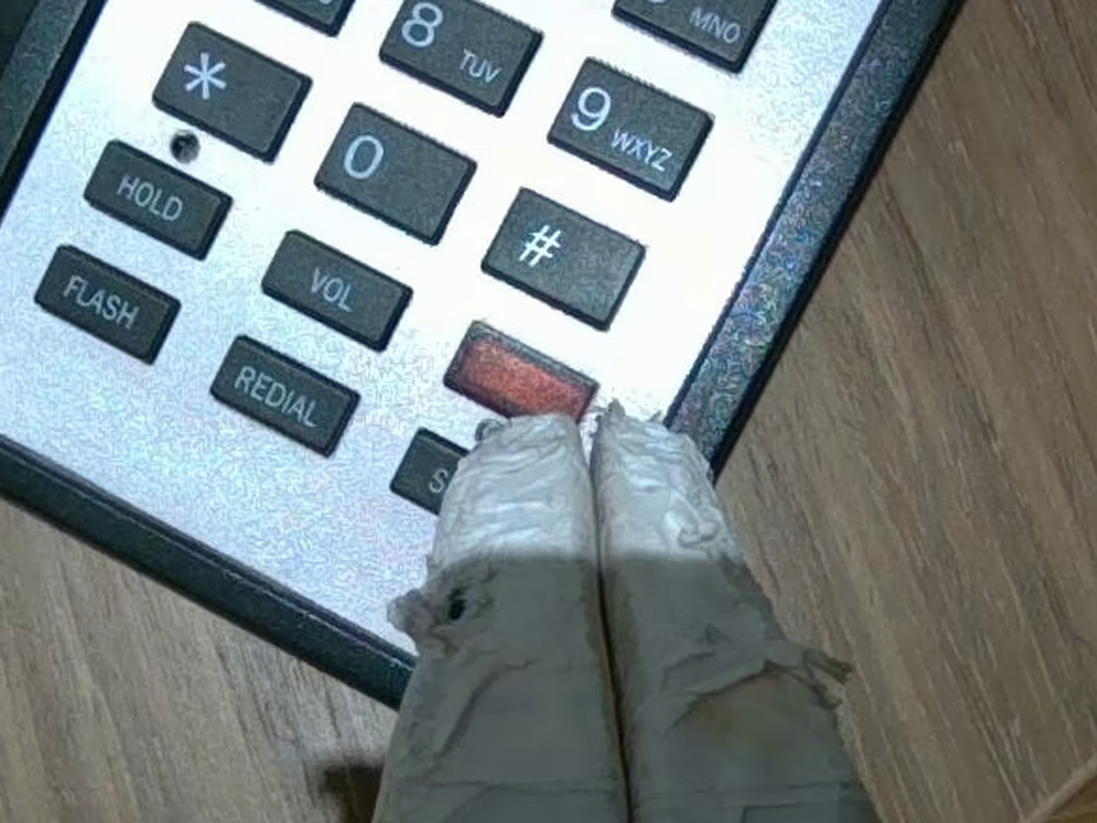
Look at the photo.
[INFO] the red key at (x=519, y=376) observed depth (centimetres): 12.9
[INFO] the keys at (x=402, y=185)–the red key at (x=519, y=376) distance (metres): 0.024
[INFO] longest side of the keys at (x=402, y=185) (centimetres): 1.5
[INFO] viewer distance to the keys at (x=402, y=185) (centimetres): 12.8
